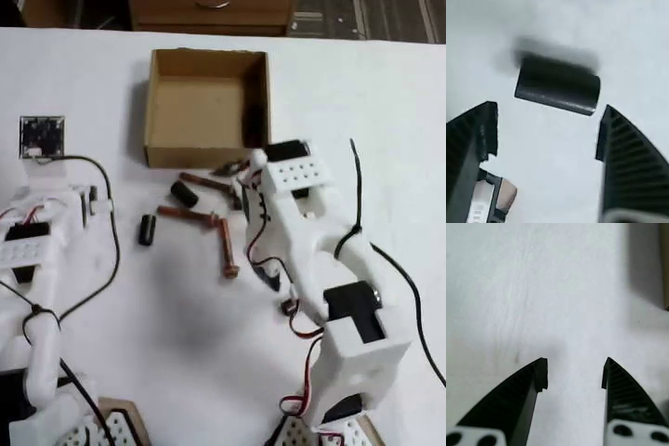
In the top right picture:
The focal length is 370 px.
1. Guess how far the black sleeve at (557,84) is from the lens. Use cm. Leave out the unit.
15.7
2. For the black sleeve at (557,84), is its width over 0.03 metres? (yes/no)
no
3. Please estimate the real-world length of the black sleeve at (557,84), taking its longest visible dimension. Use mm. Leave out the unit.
35
